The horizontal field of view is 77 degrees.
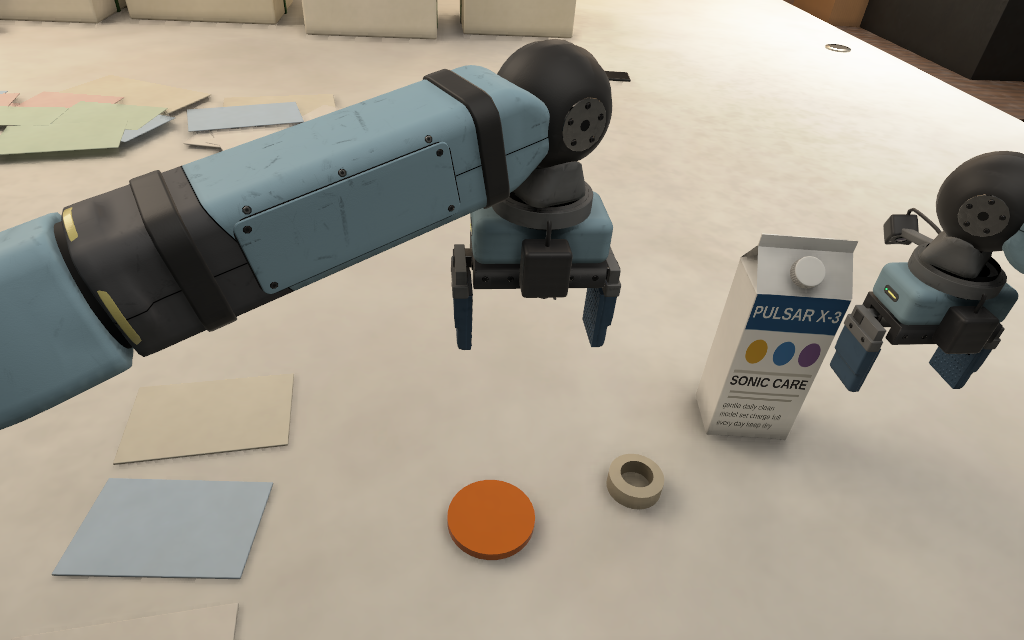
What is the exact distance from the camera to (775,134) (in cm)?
160.8

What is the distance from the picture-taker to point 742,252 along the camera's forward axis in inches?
44.54

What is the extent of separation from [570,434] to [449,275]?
36.8cm

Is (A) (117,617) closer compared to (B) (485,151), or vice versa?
(B) (485,151)

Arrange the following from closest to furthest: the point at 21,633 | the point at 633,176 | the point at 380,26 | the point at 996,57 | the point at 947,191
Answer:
the point at 947,191 < the point at 21,633 < the point at 633,176 < the point at 380,26 < the point at 996,57

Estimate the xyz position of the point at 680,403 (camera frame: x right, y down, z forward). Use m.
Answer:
(0.215, 0.107, 0.818)

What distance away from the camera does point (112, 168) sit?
124.0 centimetres

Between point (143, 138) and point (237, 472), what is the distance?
99.2 centimetres

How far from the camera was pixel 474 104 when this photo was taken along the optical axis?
0.34 meters

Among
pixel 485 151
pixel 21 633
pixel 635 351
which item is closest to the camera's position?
pixel 485 151

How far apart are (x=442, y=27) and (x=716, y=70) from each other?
948 millimetres

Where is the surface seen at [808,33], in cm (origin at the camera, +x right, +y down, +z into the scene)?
(116.7, -112.7, 251.9)

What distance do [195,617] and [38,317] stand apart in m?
0.40

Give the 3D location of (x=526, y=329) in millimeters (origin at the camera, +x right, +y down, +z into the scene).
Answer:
(21, 14, 920)

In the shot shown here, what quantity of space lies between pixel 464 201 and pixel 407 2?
1.94m

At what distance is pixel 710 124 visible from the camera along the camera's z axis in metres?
1.64

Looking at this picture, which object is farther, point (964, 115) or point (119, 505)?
point (964, 115)

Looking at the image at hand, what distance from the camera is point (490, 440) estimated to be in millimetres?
749

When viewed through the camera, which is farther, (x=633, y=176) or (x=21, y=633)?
(x=633, y=176)

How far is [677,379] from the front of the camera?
854mm

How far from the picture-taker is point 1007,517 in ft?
2.32

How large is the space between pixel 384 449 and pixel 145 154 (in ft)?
3.14

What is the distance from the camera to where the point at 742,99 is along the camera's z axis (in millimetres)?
1814
